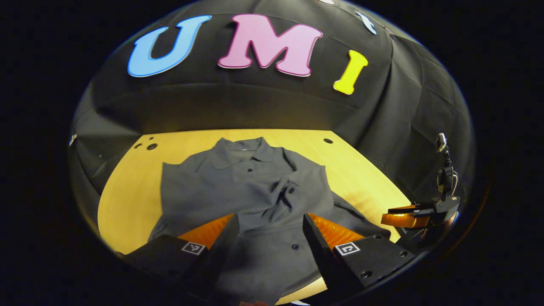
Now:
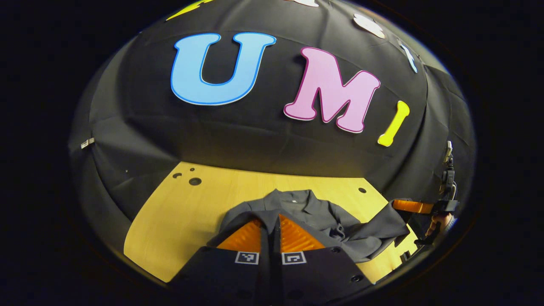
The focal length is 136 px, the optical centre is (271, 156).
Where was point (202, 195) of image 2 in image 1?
[156, 157]
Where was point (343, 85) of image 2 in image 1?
[277, 36]
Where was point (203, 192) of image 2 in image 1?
[158, 154]
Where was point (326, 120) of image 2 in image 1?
[264, 65]
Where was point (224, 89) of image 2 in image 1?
[166, 60]
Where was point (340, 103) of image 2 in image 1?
[276, 50]
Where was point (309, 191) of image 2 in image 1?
[261, 138]
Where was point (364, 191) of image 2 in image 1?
[331, 141]
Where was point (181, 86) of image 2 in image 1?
[136, 67]
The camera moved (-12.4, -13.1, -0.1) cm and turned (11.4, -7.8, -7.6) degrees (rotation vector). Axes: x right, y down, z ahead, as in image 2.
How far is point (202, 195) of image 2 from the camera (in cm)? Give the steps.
In image 1: (156, 157)
Lens distortion: too large to triangulate
Depth ~ 43.3 cm
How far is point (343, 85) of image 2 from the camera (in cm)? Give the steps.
In image 1: (277, 36)
Lens distortion: too large to triangulate
Depth ~ 35.9 cm
